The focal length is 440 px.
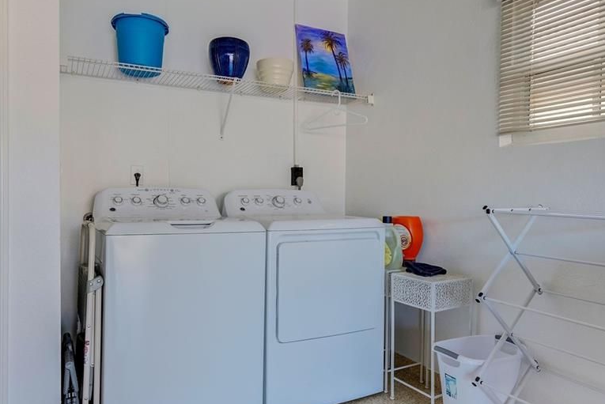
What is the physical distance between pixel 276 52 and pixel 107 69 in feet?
3.56

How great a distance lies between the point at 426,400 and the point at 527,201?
1145mm

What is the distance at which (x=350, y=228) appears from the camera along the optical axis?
2224 mm

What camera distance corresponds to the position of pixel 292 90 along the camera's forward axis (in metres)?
2.93

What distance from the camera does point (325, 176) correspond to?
3107 millimetres

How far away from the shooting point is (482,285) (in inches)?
86.3

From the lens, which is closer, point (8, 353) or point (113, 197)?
point (8, 353)

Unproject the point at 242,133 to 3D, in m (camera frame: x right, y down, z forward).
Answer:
(-0.38, -0.43, 2.77)

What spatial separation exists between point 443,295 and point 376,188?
0.97 meters

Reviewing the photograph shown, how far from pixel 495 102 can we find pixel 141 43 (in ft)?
5.84

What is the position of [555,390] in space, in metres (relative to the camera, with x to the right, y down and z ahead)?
(1.08, 0.80, 1.87)

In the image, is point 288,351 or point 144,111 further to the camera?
point 144,111

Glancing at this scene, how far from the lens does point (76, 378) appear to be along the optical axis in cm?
164

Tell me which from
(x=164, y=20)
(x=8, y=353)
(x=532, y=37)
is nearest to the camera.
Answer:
(x=8, y=353)

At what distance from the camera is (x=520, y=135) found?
6.76 feet

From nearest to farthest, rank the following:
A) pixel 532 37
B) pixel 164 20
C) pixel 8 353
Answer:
pixel 8 353 → pixel 532 37 → pixel 164 20

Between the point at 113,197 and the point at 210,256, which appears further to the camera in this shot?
the point at 113,197

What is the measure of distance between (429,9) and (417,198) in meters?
1.05

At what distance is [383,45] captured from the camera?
114 inches

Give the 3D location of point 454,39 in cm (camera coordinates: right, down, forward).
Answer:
(79, -85, 239)

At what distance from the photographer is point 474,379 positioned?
69.7 inches

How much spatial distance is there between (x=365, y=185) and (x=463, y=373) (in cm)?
145

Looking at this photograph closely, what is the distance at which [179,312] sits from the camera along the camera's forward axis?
179 cm
